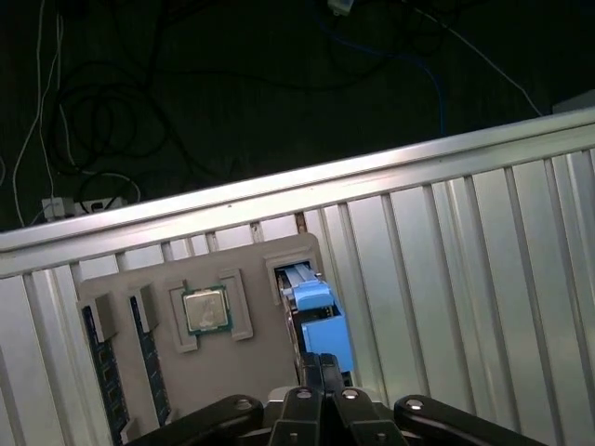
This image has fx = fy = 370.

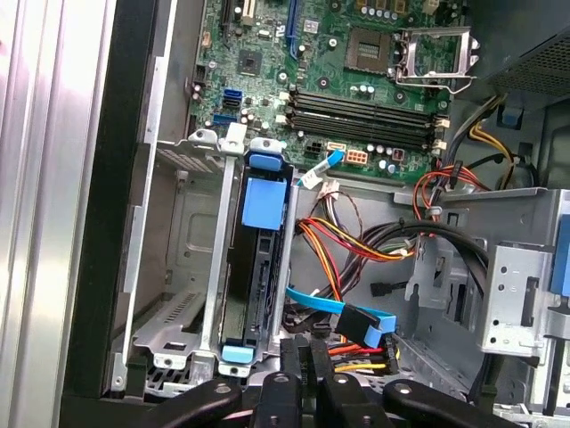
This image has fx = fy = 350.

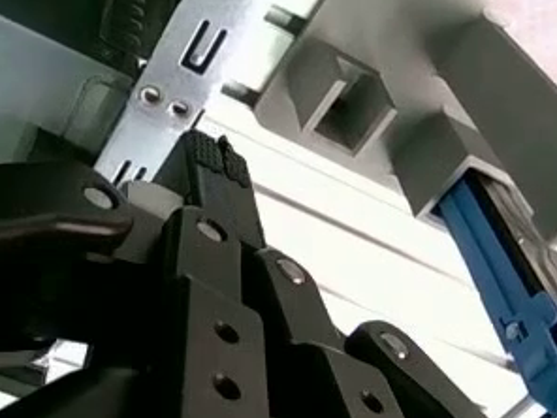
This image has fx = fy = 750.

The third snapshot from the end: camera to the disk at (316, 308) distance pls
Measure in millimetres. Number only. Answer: 175
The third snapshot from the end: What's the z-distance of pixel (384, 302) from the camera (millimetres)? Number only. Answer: 333
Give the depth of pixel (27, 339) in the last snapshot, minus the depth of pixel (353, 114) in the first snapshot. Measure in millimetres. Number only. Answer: -1067
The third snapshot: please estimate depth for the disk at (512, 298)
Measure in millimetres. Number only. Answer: 286
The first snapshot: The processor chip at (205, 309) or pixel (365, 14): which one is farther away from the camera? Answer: pixel (365, 14)
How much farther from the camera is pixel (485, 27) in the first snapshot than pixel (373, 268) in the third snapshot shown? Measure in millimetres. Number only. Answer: 765
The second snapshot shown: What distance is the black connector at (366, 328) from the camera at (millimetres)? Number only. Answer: 148
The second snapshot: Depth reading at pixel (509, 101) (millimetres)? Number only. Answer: 341
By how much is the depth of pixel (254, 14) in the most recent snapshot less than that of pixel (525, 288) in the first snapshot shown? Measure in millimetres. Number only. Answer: 186
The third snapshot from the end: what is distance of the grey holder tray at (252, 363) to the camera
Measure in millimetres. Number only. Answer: 317
